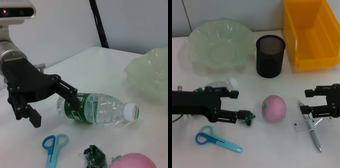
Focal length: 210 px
Which one is closer to the lens, the point at (76,121) or the point at (163,97), in this image? I'd say the point at (163,97).
Depth to the point at (157,142), please. It's about 13.6 inches away.
Of the point at (93,91) and the point at (134,118), which has the smaller depth? The closer one is the point at (134,118).
